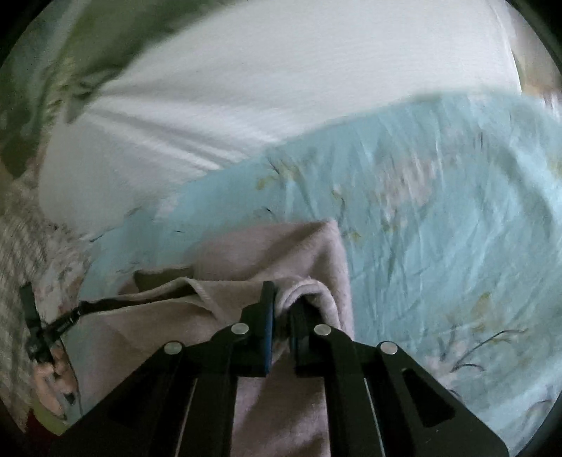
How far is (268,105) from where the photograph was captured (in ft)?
0.97

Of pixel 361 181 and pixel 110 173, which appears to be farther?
pixel 110 173

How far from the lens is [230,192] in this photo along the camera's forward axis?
33.7 cm

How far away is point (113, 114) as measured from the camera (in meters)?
0.27

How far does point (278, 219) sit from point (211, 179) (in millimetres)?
196

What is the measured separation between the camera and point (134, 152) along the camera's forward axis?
334 mm

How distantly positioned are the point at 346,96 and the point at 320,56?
7.6 centimetres

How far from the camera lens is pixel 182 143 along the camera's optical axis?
1.108 ft

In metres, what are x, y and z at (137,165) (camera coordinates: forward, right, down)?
(0.359, -0.286, -0.134)

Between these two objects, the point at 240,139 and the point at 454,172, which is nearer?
the point at 454,172

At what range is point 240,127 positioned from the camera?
32.6 centimetres

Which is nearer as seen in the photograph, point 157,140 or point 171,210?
point 157,140

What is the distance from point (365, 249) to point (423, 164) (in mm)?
114

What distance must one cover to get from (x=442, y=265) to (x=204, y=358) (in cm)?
16.8

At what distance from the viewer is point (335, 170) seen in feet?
0.79

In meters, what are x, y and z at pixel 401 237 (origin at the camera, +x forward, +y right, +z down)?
(0.159, 0.103, 0.005)

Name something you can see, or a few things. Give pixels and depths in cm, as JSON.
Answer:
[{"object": "blue sheet", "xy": [438, 218], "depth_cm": 14.7}]

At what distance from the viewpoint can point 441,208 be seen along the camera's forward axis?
5.89 inches
